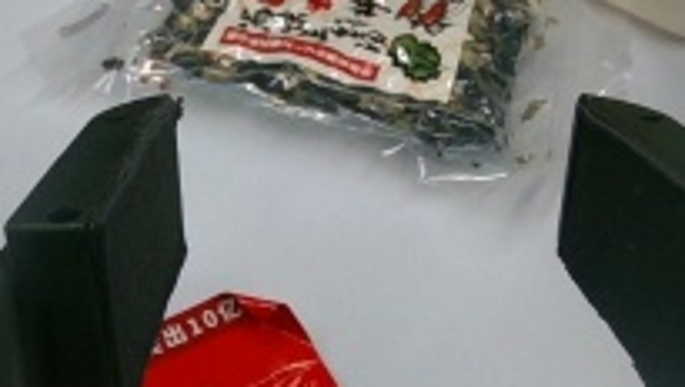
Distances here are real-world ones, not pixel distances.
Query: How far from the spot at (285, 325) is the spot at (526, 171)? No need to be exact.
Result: 14 cm
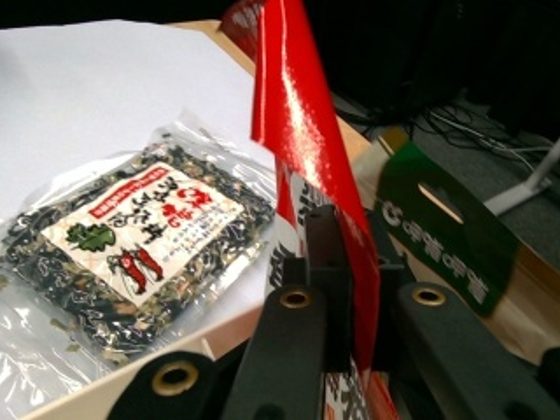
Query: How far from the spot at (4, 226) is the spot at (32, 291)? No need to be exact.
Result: 7 cm
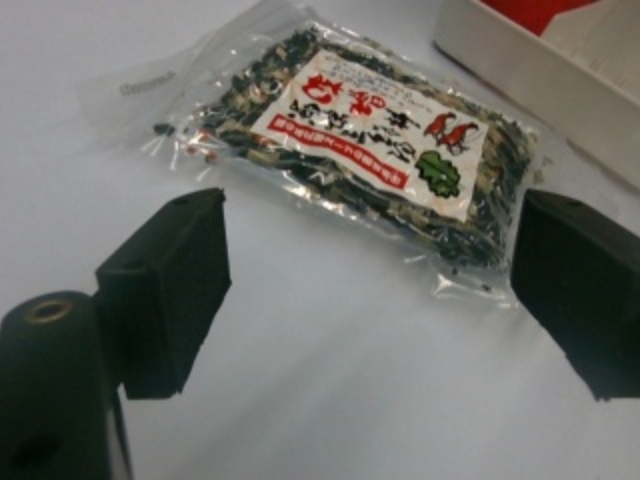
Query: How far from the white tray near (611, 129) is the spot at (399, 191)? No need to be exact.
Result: 17 cm
